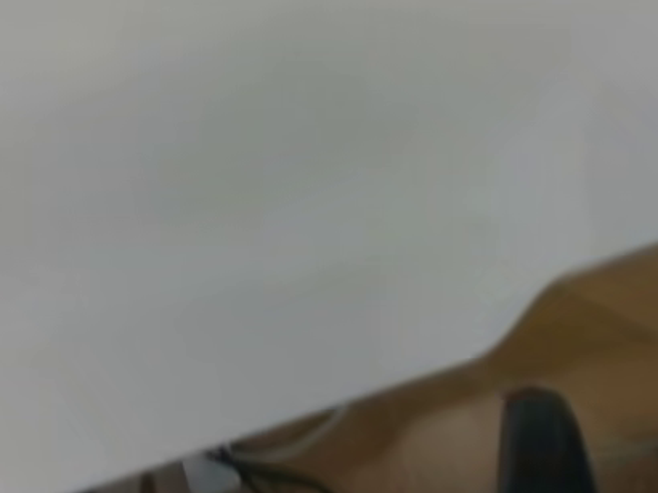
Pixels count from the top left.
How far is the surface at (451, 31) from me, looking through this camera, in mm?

475 mm

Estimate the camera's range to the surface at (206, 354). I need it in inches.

17.9 in

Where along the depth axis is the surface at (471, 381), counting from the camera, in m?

1.287 m

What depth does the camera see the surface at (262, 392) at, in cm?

44.9 cm

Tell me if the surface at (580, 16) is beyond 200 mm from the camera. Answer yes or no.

Yes

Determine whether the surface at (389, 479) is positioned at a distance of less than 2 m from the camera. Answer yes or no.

Yes

